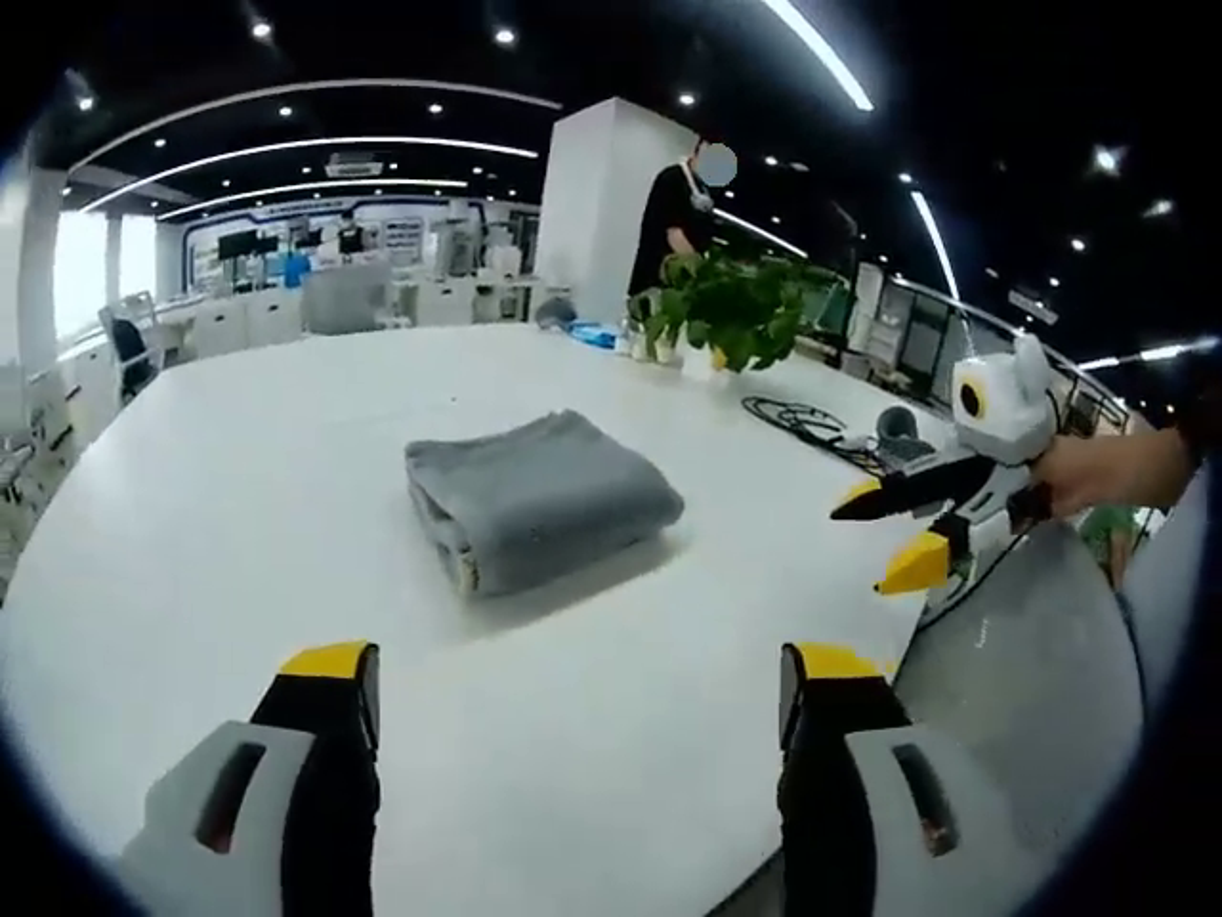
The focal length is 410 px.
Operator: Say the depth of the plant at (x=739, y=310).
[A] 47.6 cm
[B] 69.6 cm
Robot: B
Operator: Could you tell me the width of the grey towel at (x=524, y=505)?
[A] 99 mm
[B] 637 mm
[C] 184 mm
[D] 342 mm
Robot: C
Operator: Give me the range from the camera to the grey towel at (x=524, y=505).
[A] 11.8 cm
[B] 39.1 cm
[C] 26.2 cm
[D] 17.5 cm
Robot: C
